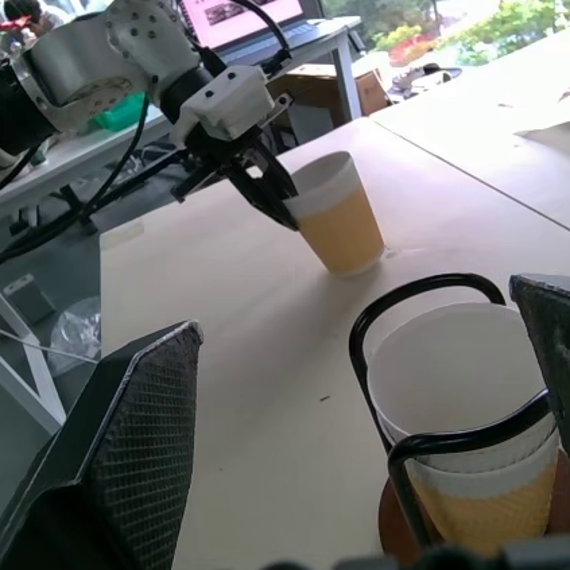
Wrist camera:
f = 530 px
true length of the paper cup seen at (333,213) - 9.8 cm
the paper cup seen at (333,213) width estimate - 5.9 cm
